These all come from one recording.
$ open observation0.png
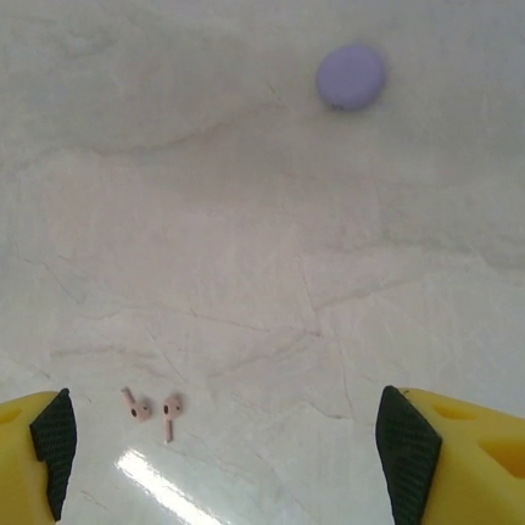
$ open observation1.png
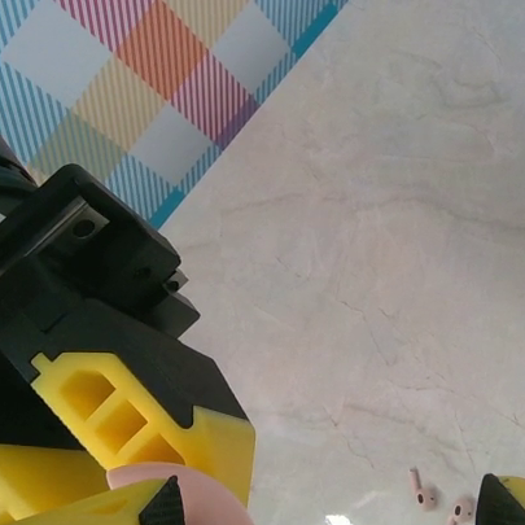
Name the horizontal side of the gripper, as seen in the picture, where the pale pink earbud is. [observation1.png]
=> right
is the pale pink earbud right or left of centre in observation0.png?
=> left
